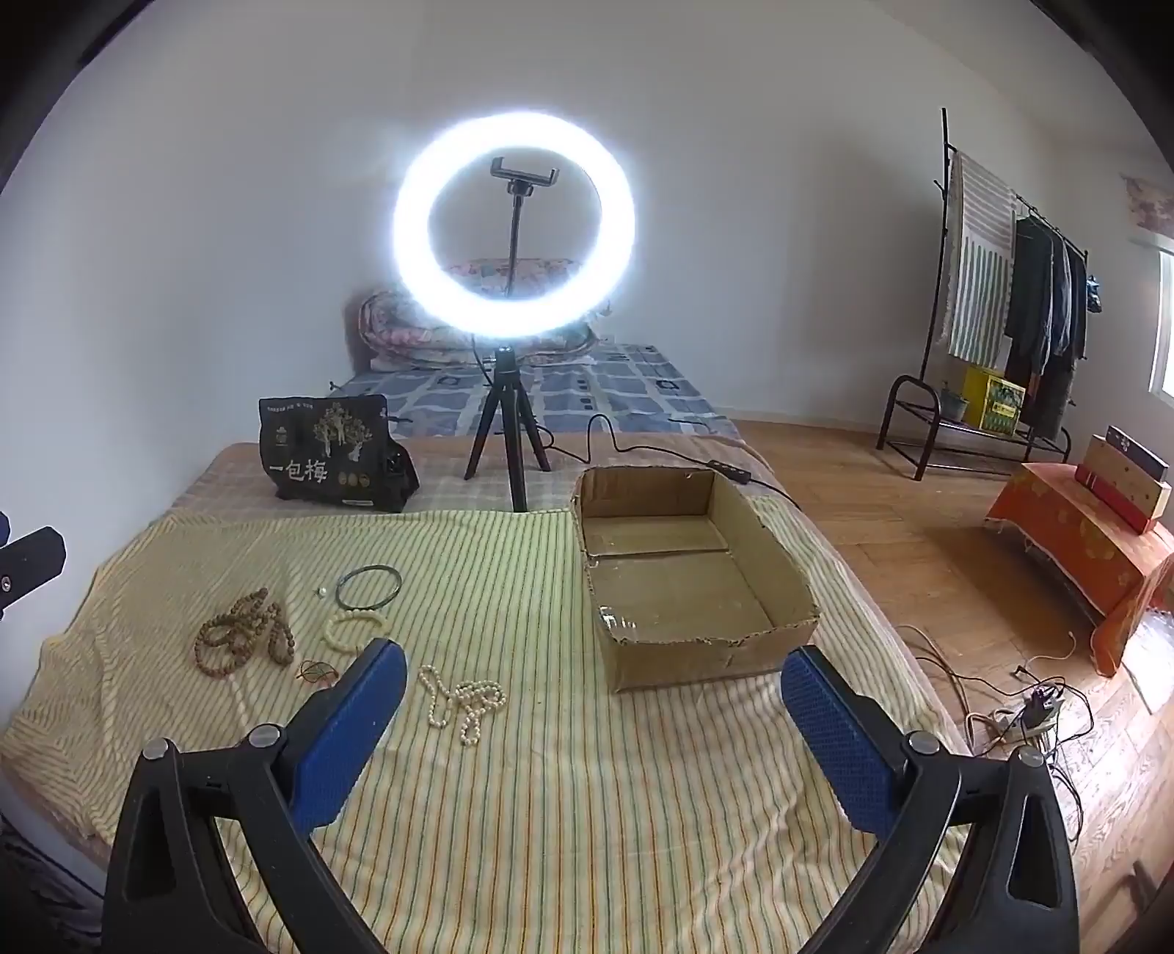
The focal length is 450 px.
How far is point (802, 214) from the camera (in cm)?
144.2
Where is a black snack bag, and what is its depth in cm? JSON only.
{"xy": [329, 456], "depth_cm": 51.2}
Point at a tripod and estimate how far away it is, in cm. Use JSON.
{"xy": [513, 221], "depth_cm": 40.8}
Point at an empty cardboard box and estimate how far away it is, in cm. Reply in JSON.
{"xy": [793, 588], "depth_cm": 35.4}
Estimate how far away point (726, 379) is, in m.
1.837
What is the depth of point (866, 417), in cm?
192.1
